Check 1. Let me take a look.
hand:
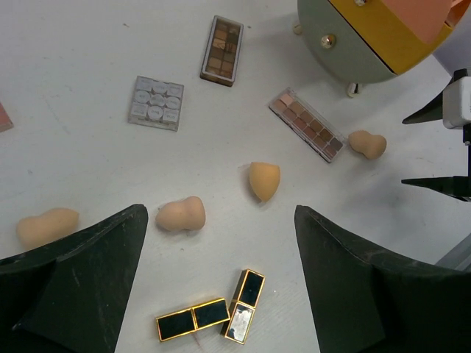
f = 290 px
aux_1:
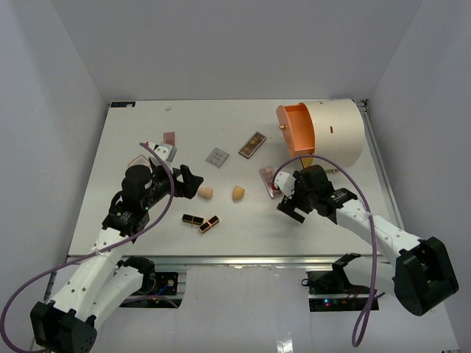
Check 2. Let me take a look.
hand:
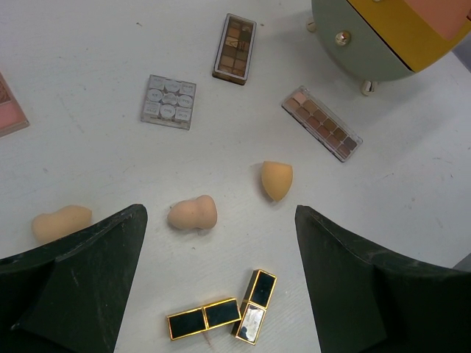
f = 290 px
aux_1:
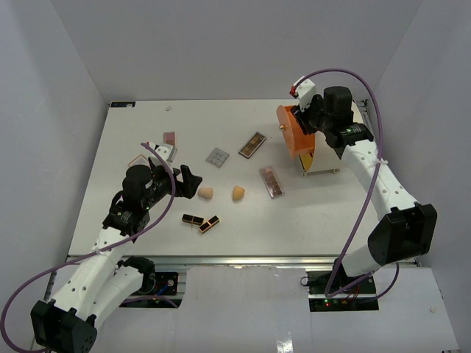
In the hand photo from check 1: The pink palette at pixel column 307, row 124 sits 45.0 cm from the camera.
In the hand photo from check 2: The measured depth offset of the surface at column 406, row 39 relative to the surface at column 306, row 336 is 5.2 cm.
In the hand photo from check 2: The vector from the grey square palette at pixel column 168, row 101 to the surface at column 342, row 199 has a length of 27.6 cm.
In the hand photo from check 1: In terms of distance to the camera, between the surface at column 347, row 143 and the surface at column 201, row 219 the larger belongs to the surface at column 347, row 143.
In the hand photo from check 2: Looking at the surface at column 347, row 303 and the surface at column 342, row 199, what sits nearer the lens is the surface at column 347, row 303.
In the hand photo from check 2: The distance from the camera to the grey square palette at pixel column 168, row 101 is 38.7 cm.
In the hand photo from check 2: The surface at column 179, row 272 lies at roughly 32.3 cm from the camera.
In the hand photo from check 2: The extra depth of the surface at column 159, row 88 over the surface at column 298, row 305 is 5.1 cm.
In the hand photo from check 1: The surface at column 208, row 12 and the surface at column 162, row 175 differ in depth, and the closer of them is the surface at column 162, row 175.
